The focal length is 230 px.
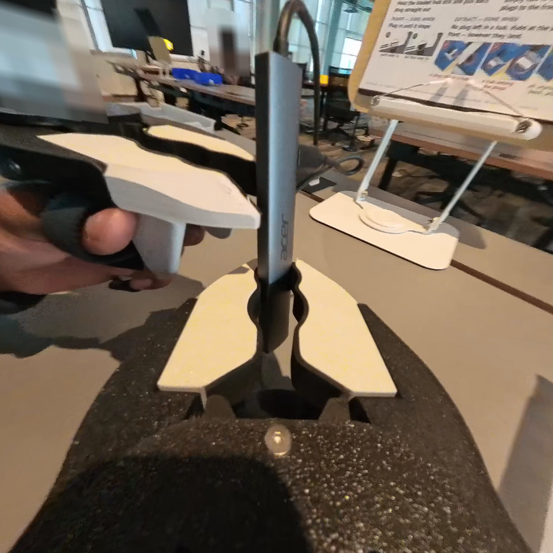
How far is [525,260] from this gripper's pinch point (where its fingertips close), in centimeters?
43.9

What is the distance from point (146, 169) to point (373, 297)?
25.5 cm

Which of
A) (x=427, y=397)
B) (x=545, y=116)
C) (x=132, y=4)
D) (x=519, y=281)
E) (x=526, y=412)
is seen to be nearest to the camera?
(x=427, y=397)

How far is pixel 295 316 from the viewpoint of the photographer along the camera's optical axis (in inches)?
4.31

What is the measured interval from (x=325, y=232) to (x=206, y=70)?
4193 millimetres

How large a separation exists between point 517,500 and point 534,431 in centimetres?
6.0

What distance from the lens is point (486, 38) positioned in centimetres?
28.0

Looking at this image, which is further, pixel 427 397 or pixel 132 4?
pixel 132 4

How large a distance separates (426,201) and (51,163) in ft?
8.60

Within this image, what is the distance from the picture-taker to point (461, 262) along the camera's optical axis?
33.8cm

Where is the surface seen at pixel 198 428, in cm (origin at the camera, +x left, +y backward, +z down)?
(1.7, -5.1, 3.3)

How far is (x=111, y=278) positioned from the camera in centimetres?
17.8

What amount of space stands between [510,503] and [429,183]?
11.759 feet

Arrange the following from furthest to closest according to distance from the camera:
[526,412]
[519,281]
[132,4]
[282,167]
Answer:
[132,4]
[519,281]
[526,412]
[282,167]

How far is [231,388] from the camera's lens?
68 mm

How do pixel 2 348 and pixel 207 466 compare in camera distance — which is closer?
pixel 207 466

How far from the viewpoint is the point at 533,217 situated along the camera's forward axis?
7.896ft

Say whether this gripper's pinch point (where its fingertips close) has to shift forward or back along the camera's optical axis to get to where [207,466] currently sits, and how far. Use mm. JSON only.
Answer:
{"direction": "back", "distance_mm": 99}

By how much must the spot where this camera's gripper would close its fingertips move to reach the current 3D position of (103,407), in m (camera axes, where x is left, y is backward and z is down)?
(0.044, 0.087, 0.041)

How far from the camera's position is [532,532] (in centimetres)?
13.7

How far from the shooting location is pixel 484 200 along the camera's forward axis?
8.628 ft

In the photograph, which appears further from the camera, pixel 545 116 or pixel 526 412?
pixel 545 116

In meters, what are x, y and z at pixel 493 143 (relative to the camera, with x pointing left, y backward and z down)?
(-0.291, -0.310, -0.179)

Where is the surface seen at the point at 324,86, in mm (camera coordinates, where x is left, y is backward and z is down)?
(-782, -3781, -3100)

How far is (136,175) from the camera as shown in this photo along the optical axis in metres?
0.08

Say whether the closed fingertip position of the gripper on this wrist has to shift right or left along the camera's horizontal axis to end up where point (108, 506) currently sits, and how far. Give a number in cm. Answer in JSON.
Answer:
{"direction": "left", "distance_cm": 3.0}

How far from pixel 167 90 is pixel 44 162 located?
397.1cm
